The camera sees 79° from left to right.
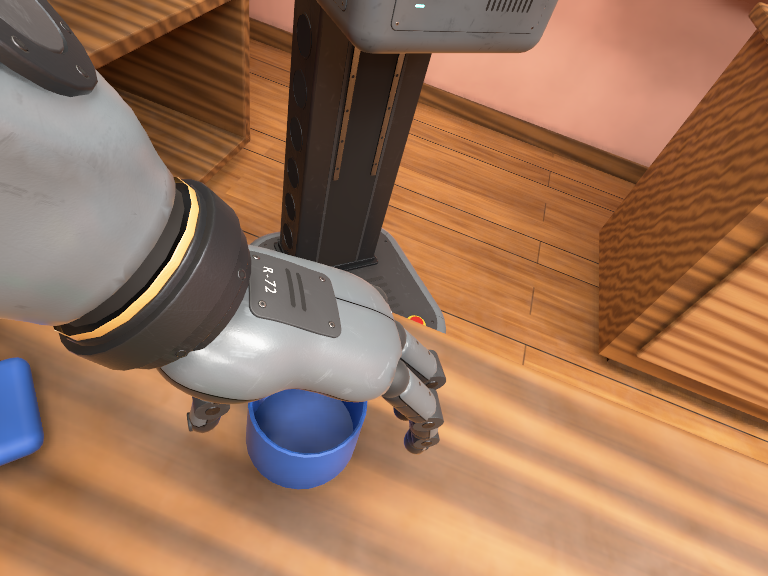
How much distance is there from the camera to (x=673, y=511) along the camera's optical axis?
0.363 metres

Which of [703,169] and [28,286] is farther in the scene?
[703,169]

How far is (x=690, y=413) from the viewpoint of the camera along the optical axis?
1.405 meters

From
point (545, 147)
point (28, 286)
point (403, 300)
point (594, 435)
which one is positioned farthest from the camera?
point (545, 147)

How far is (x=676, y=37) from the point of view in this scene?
1.792 metres

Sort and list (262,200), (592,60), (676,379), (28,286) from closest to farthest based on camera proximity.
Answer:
(28,286)
(676,379)
(262,200)
(592,60)

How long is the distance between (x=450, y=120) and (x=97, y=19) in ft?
5.138

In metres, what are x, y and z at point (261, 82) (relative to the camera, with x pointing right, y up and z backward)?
(-0.549, 0.920, -2.077)

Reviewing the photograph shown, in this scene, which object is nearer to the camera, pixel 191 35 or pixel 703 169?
pixel 703 169

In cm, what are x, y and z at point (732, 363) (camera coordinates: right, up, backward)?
(93.2, -20.2, -124.0)

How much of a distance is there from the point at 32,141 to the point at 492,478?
1.132 ft

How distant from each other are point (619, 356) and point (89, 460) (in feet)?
4.639

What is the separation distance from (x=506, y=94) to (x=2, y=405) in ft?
7.325

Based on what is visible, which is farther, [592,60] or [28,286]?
[592,60]

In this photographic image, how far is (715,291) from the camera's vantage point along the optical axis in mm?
1109

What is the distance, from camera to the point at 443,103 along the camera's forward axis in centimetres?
223.8

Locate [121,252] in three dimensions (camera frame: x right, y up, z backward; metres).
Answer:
(-0.066, 0.009, -0.116)

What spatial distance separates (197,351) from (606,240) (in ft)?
5.911

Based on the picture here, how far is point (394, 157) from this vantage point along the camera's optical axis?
0.928m

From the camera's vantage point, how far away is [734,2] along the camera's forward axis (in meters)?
1.669

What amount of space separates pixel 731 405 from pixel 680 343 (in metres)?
0.340

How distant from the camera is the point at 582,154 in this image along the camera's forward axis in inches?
86.52

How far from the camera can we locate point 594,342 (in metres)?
1.506
